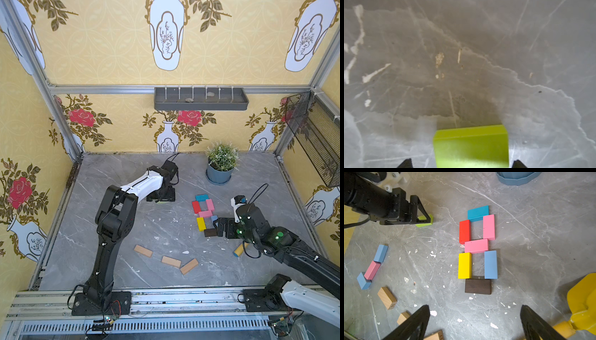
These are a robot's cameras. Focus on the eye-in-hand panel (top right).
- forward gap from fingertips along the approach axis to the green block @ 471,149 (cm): 0.7
